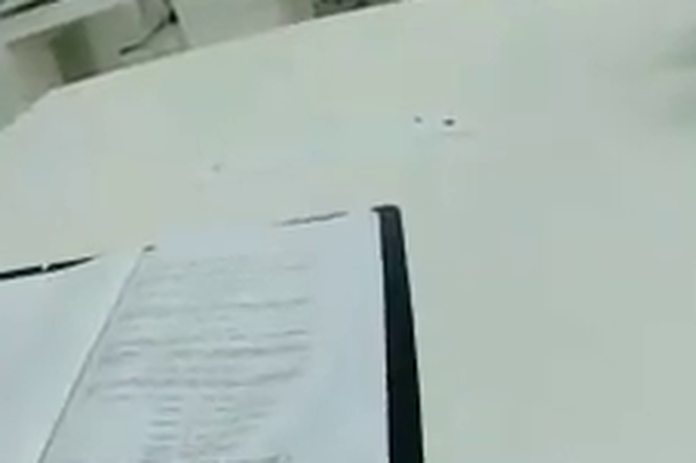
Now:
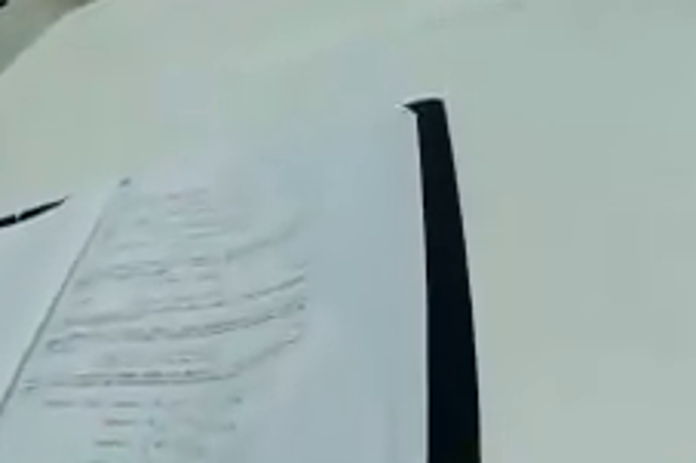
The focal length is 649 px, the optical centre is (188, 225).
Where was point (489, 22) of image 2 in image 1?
[438, 146]
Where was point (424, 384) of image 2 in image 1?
[386, 389]
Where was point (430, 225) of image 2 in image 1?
[388, 293]
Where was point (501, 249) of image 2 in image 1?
[437, 310]
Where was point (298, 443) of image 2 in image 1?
[306, 422]
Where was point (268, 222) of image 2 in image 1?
[270, 285]
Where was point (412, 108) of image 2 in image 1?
[376, 211]
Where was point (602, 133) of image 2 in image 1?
[514, 236]
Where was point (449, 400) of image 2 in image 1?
[402, 399]
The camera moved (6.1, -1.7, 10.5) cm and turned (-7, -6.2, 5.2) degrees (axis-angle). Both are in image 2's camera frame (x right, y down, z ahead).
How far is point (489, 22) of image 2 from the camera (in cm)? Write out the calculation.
In image 1: (438, 146)
Lens distortion: too large to triangulate
Depth: about 38.3 cm
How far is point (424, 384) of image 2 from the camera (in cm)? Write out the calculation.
In image 1: (386, 389)
Lens distortion: too large to triangulate
Depth: about 19.4 cm
